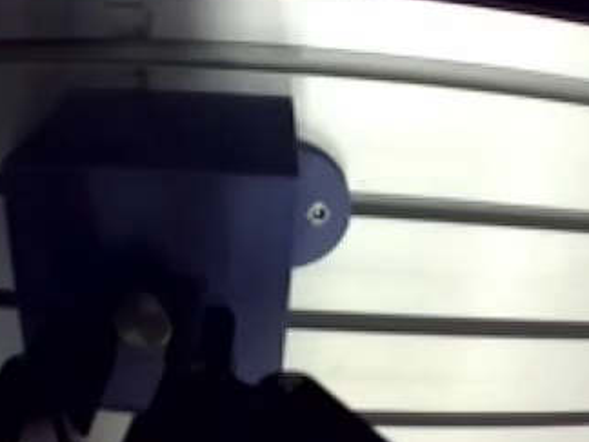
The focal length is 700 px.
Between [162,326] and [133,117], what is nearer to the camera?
[162,326]

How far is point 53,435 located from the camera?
0.128 m

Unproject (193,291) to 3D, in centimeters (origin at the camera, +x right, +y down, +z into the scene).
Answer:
(-2.6, 1.8, 17.6)

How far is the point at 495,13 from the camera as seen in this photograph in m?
0.216

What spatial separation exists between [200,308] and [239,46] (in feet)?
0.307

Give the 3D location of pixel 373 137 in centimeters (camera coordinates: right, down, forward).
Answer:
(2.7, -2.8, 23.4)

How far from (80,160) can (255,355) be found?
68 mm

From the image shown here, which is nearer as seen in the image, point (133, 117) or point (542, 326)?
point (133, 117)

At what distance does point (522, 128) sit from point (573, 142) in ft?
0.070

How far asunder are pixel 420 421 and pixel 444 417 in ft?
0.037

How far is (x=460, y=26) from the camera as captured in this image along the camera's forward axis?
21.8 cm

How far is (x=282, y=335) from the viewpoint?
0.598ft

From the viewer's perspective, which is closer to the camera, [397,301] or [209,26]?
[209,26]

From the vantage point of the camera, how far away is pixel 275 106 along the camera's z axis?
0.216 metres

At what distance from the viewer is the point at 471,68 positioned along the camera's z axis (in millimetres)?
231

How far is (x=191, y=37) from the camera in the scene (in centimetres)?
21.8

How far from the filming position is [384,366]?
278 mm

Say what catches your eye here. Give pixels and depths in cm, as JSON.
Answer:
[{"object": "round flat disc", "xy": [317, 210], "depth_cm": 23.4}]
